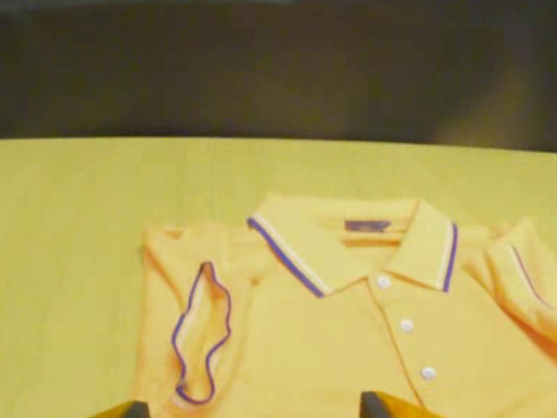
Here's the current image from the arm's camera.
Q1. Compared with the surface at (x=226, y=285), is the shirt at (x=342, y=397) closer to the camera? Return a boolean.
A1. true

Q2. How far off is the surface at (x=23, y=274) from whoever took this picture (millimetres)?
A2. 296 millimetres

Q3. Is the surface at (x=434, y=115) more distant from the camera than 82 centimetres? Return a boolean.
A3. false

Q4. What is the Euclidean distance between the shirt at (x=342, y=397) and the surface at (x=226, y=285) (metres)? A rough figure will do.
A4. 0.11 metres

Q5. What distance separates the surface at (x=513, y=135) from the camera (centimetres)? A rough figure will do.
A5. 58 centimetres

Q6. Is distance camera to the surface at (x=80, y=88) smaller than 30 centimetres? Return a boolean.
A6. false

